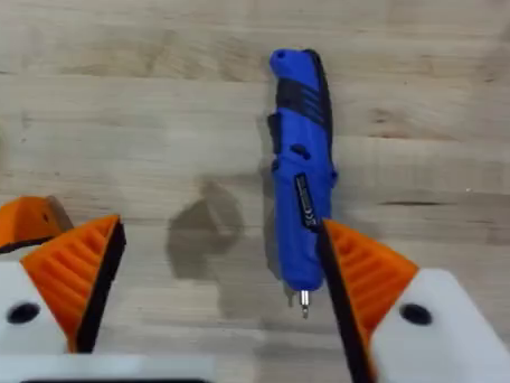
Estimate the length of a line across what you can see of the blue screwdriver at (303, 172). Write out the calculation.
Actual size: about 20.2 cm
Edges: (297, 49), (310, 292)
Apparent size = sqrt((310 - 297)^2 + (292 - 49)^2) = 243 px
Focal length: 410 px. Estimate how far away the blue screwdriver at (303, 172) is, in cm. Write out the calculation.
Distance = focal length * actual size / apparent size = 410 * 20.2 / 243 = 34.1 cm
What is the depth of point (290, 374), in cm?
37.5
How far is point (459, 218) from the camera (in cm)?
37.1
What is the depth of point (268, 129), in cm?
37.7
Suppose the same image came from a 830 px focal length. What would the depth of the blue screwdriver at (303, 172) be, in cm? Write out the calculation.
Distance = focal length * actual size / apparent size = 830 * 20.2 / 243 = 69.0 cm
